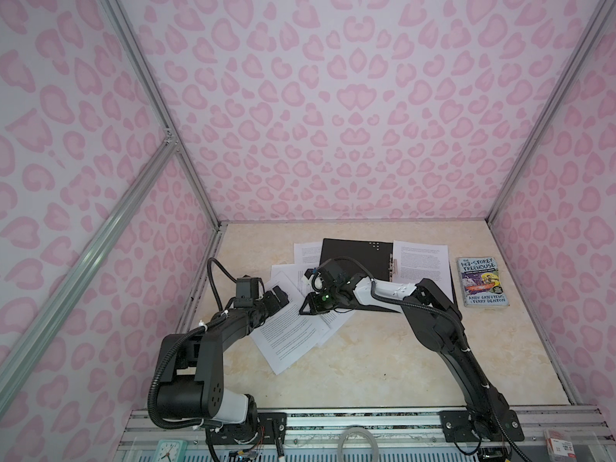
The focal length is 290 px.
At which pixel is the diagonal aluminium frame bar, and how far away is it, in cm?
(127, 203), 73.2 cm
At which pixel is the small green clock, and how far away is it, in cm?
(166, 450), 70.2 cm
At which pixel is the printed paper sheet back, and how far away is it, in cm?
(304, 253), 112.9 cm
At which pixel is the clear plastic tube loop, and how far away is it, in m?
(370, 435), 0.737 m
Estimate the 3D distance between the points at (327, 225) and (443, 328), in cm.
73.4
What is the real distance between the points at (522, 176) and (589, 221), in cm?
32.4
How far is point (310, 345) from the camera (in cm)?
89.0
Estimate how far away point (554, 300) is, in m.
0.928
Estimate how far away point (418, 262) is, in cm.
109.1
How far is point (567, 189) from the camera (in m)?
0.879
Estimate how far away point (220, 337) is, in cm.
48.6
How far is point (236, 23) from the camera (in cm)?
75.2
